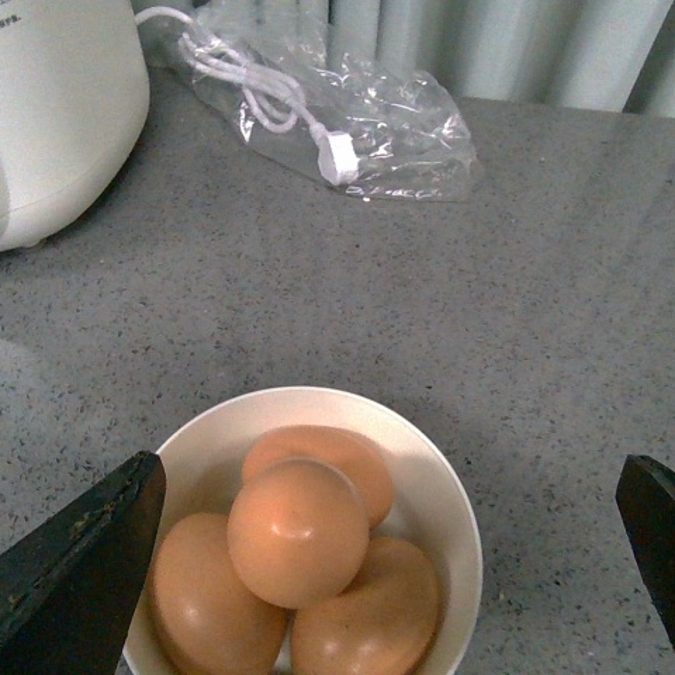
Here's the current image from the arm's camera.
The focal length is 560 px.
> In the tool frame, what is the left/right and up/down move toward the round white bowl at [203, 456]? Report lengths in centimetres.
Left 5.7 cm, down 6.9 cm.
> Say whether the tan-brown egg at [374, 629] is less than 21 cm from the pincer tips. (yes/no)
Yes.
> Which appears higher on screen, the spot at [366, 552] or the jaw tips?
The jaw tips.
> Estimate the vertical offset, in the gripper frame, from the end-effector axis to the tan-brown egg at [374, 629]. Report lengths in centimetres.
Down 8.6 cm.
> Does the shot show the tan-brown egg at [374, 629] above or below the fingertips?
Below.
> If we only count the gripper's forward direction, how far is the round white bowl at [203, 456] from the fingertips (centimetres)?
8.2 cm.
